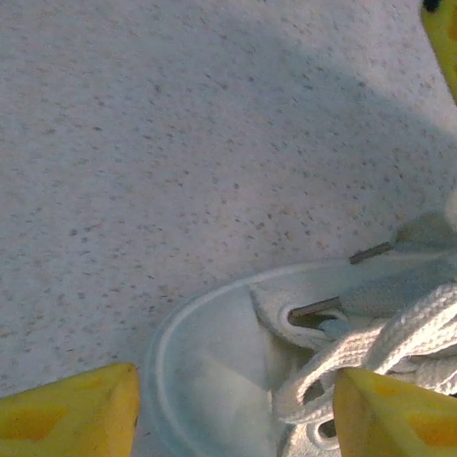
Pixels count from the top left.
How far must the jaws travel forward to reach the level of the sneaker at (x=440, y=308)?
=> About 1.5 centimeters, forward only.
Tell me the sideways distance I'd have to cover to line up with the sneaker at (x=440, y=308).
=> Just about 5.2 centimeters right.
